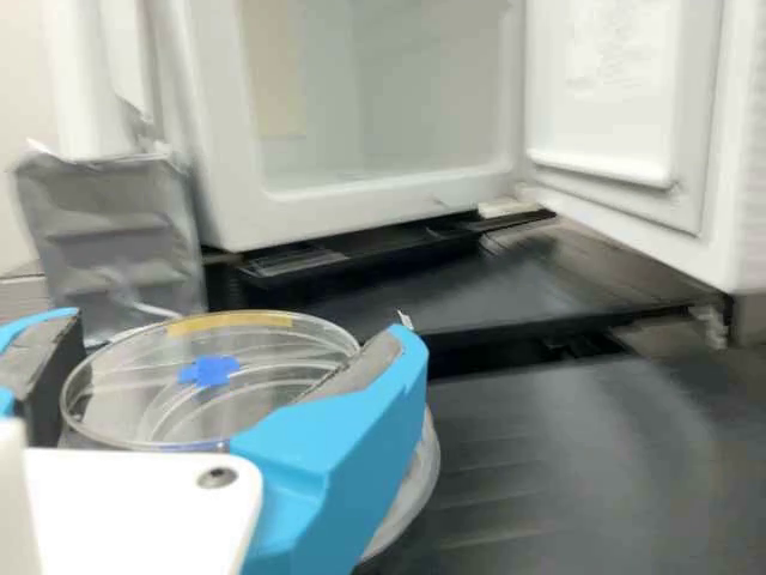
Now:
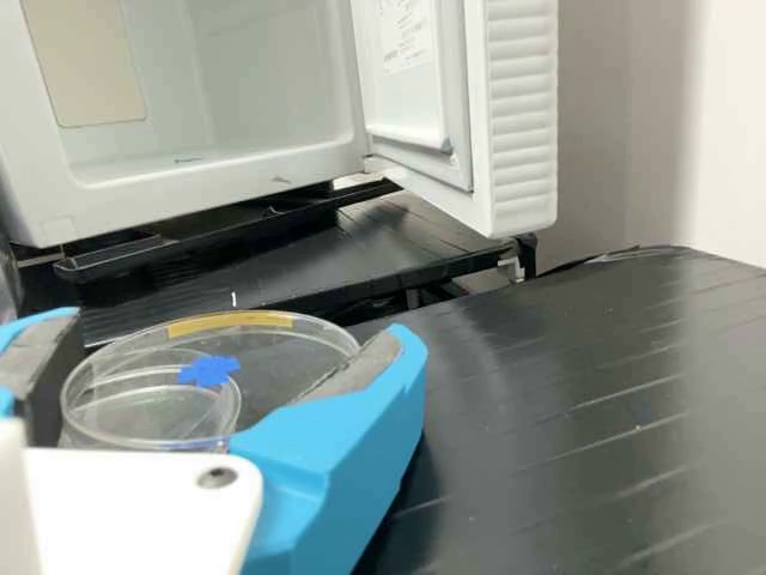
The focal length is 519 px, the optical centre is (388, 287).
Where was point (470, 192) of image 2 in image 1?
[701, 237]
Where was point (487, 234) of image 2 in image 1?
[725, 288]
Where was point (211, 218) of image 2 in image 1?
[371, 236]
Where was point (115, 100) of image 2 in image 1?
[283, 117]
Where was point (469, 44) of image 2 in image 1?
[725, 75]
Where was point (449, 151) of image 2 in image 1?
[670, 188]
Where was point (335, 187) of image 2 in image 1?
[485, 215]
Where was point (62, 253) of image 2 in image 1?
[240, 258]
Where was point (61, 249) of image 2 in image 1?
[242, 255]
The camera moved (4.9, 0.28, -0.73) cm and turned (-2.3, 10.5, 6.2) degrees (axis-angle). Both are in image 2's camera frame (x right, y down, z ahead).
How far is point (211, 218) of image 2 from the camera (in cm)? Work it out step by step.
Match in image 1: (371, 236)
Lens distortion: small
With the camera's turn undone = (371, 236) rotated by (2.3, -10.5, -6.2) degrees = (267, 221)
Shift in x = 267 − 211 = 56 px
Pixels from centre = 267 − 388 = -121 px
Depth = (focal length × move right − pixels from centre × move ahead) ÷ shift = (519 × 4.9 − (-121) × (-0.73)) ÷ 56 = (2543.1 − 88.33) ÷ 56 = 2454.77 ÷ 56 = 43.8 cm
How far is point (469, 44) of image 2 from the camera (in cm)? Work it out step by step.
Match in image 1: (725, 75)
Lens distortion: small
With the camera's turn undone = (725, 75) rotated by (2.3, -10.5, -6.2) degrees = (584, 43)
Shift in x = 584 − 469 = 115 px
Pixels from centre = 584 − 388 = 196 px
Depth = (focal length × move right − pixels from centre × move ahead) ÷ shift = (519 × 4.9 − 196 × (-0.73)) ÷ 115 = (2543.1 − (-143.08)) ÷ 115 = 2686.18 ÷ 115 = 23.4 cm
